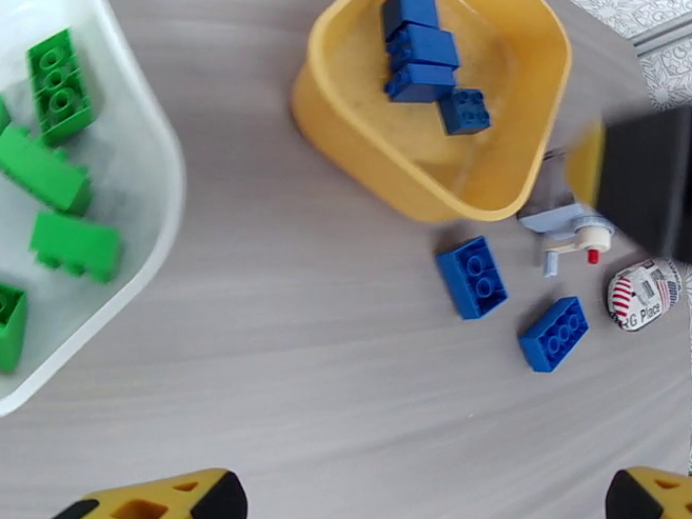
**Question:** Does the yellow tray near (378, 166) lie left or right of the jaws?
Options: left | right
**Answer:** left

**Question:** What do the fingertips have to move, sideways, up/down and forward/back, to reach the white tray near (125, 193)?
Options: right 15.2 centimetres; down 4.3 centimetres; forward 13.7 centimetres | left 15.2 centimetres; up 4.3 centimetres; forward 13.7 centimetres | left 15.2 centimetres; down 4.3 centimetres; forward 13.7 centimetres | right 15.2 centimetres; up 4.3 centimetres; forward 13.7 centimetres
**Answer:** left 15.2 centimetres; up 4.3 centimetres; forward 13.7 centimetres

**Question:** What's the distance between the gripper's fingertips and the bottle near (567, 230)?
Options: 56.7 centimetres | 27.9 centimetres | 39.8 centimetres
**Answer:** 27.9 centimetres

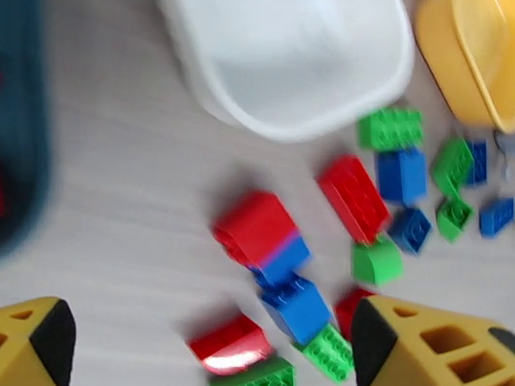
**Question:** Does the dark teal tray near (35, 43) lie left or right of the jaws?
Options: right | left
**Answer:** left

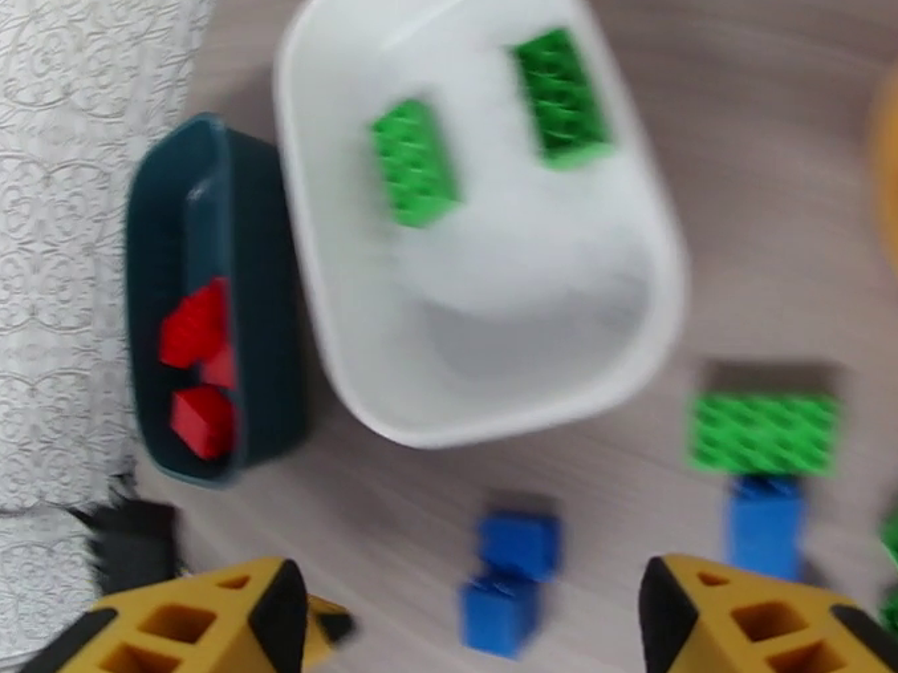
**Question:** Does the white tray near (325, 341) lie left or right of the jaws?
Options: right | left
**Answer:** left

